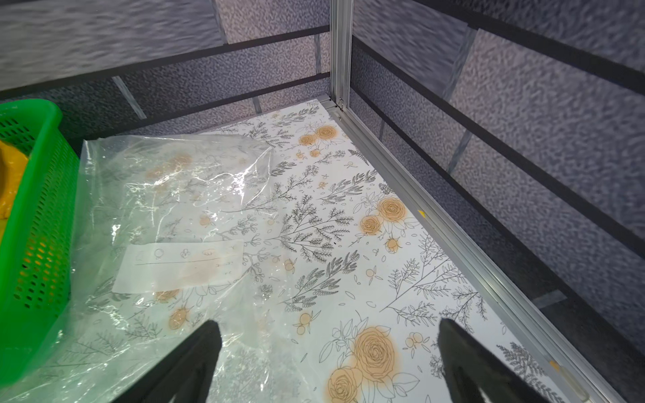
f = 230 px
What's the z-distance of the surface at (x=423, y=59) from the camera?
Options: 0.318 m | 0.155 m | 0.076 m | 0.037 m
0.318 m
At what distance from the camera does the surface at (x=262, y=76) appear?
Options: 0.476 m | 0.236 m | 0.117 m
0.476 m
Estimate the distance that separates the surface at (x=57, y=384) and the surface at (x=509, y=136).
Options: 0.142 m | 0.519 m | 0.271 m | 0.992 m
0.519 m
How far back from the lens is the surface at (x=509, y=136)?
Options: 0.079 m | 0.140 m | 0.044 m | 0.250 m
0.250 m
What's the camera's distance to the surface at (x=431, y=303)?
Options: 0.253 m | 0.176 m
0.253 m
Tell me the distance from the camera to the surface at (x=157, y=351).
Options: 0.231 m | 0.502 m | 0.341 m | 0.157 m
0.231 m
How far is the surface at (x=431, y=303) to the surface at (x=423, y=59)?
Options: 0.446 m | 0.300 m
0.300 m
